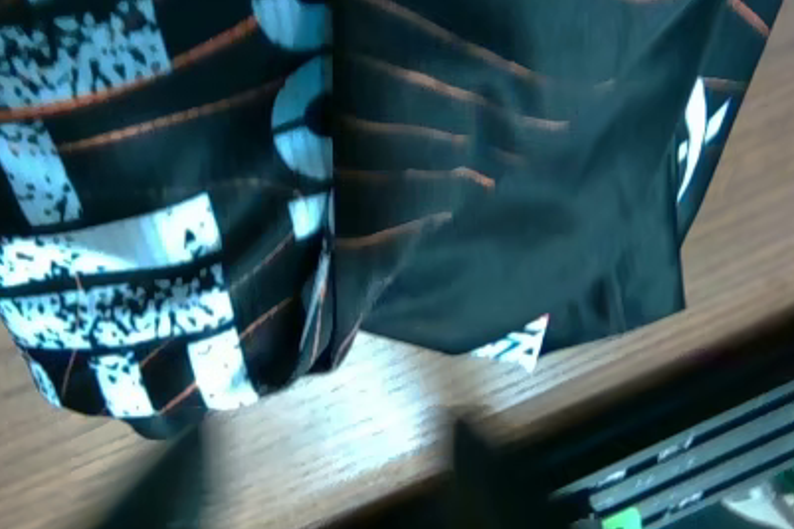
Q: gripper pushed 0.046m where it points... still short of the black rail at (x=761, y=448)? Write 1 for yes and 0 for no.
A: 1
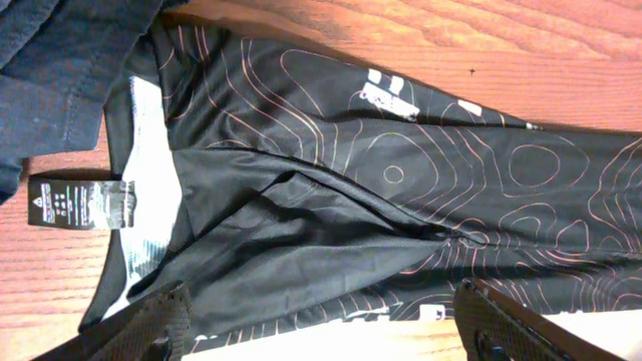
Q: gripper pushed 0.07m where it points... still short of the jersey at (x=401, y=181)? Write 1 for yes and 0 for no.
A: 1
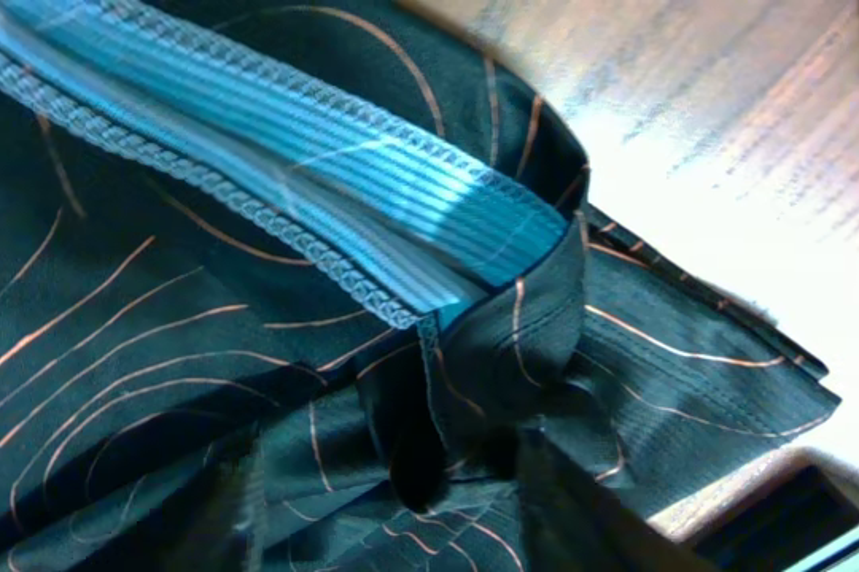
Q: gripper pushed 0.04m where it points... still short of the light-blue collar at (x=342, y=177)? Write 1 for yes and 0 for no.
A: 0
